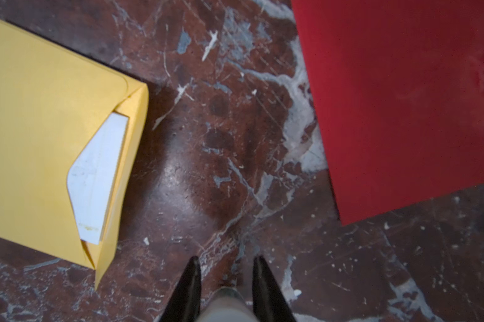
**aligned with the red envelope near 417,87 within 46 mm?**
No.

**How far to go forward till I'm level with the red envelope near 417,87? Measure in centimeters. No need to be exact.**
The red envelope near 417,87 lies ahead of the gripper tips, along the gripper axis, by 3 cm.

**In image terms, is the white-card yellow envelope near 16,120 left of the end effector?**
Yes.

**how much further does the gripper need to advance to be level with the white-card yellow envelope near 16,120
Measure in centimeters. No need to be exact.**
To be level with the white-card yellow envelope near 16,120, the gripper must still advance 3 cm.

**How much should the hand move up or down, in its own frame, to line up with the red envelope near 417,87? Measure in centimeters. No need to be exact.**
The gripper's vertical error to the red envelope near 417,87, expressed in its own frame, is 7 cm up.

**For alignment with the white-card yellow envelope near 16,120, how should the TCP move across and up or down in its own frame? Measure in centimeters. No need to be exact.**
To line the gripper up with the white-card yellow envelope near 16,120 in its own frame, it should move 10 cm to the left and 5 cm up.

